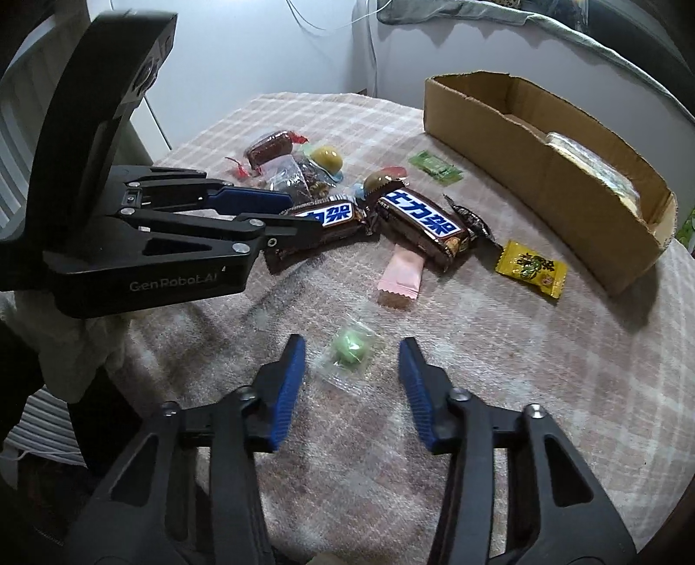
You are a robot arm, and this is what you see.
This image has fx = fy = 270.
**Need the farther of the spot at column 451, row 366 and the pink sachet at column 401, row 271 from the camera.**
The pink sachet at column 401, row 271.

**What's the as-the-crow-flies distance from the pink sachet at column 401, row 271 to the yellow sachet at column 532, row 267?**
~8.6 cm.

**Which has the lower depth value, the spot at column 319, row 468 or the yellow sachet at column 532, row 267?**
The spot at column 319, row 468.

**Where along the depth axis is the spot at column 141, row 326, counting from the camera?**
~15.3 cm.

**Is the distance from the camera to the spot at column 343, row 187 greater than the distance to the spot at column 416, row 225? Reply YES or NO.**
YES.

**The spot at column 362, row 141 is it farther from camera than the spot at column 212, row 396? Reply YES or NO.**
YES.

